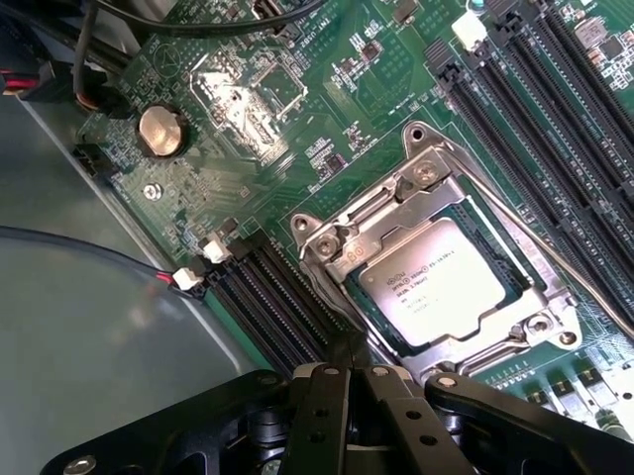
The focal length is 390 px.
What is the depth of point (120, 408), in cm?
12.9
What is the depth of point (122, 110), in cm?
16.3
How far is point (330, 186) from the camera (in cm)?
15.4
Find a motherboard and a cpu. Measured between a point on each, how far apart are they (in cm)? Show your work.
Motherboard: pixel (249, 110), depth ≈ 15.4 cm
Cpu: pixel (443, 280), depth ≈ 14.5 cm
Difference across the image ≈ 10.0 cm
Depth difference = 15.4 - 14.5 = 0.9 cm
Total distance = sqrt(difference across the image^2 + depth difference^2) = sqrt(10.0^2 + 0.9^2) = 10.0 cm
